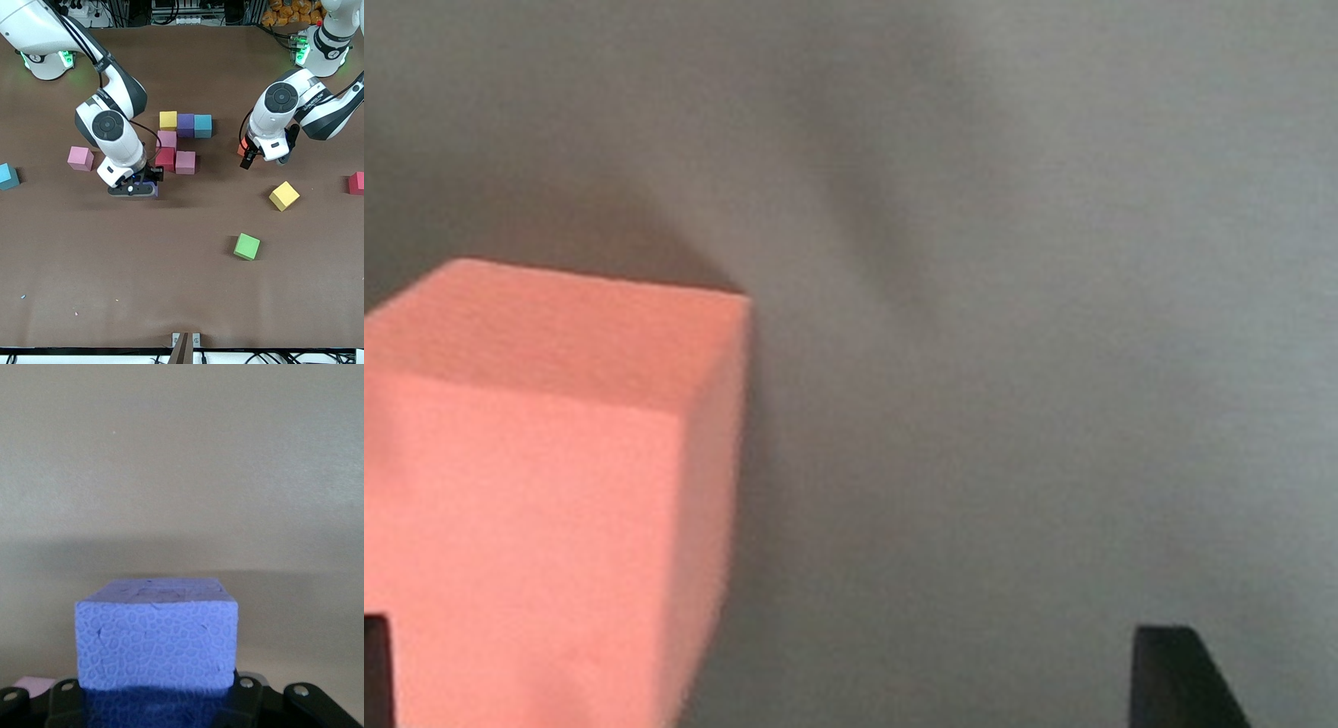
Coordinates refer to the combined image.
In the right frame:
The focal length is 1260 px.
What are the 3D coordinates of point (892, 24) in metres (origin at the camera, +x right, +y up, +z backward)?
(0.008, 0.062, -0.222)

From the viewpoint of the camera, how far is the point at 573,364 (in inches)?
7.95

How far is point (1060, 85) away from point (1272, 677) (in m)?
0.125

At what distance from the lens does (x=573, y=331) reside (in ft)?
0.703

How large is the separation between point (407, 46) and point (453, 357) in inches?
2.81

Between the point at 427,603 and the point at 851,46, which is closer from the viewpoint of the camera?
the point at 427,603

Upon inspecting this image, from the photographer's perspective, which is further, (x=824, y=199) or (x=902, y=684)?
(x=902, y=684)

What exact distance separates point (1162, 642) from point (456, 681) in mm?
114

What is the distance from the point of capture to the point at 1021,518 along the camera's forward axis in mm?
250

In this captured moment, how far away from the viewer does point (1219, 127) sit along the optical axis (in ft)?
0.730

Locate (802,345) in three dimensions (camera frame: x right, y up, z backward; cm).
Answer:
(-0.9, 0.4, -24.3)

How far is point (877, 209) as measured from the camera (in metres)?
0.233

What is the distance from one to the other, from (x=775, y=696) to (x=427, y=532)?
0.097 m

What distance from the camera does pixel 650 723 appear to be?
0.668ft

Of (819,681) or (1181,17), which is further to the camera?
(819,681)

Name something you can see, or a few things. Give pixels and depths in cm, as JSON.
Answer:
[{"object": "orange block", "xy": [530, 509], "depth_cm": 19.3}]

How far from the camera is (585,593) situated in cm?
19.7

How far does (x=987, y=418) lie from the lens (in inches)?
9.62
